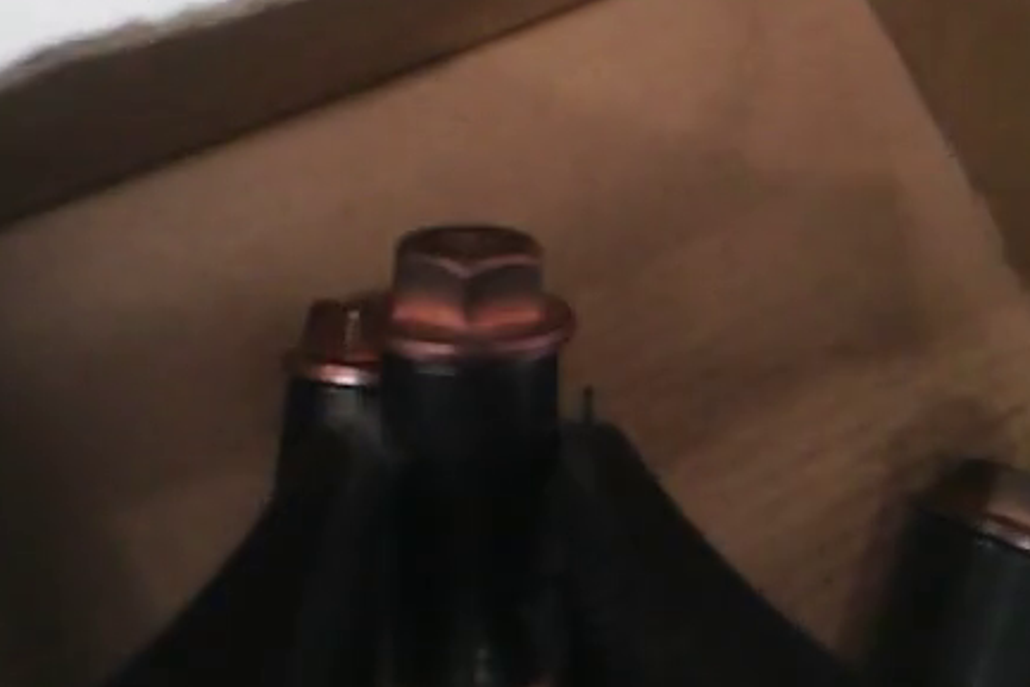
The estimated width of the copper-coloured bolt at 467,291 is 1.4 cm.
Measured from the camera, the copper-coloured bolt at 467,291 is 10.5 cm away.
The z-distance from the camera to the cardboard box is 17.0 cm.
